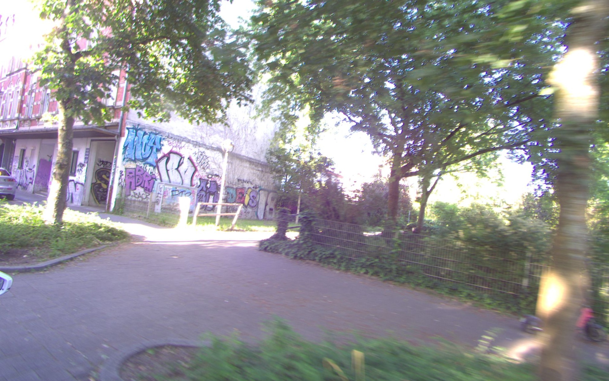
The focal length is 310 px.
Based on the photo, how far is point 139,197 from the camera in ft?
49.5

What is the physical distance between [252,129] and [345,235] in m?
14.3

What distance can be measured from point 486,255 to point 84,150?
18534 mm

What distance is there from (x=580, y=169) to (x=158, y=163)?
16472 mm

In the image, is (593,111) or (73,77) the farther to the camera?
(73,77)

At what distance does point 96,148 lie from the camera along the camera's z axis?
16260 millimetres

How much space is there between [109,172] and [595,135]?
19456mm

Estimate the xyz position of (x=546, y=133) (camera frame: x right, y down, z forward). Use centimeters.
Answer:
(180, -48, 235)

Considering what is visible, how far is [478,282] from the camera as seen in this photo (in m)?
6.51

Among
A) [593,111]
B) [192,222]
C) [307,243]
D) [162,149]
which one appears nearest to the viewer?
[593,111]

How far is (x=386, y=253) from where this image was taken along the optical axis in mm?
7404

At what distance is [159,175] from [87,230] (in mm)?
8673

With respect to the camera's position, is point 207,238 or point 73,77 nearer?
point 73,77

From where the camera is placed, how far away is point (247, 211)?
21.3 m

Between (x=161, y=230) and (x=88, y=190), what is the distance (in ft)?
25.6

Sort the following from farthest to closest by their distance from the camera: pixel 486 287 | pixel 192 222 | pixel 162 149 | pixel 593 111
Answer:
pixel 162 149 > pixel 192 222 > pixel 486 287 > pixel 593 111

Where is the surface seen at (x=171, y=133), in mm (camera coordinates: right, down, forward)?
(-6990, -3294, 16259)

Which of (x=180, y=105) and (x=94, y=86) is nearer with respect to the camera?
(x=94, y=86)

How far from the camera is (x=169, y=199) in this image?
51.9ft

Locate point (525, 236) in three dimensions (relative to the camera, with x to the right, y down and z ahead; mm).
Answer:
(4195, 684, 5969)

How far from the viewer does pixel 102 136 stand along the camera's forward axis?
47.8 ft

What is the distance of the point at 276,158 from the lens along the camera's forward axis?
852 inches

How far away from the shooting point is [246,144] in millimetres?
20725
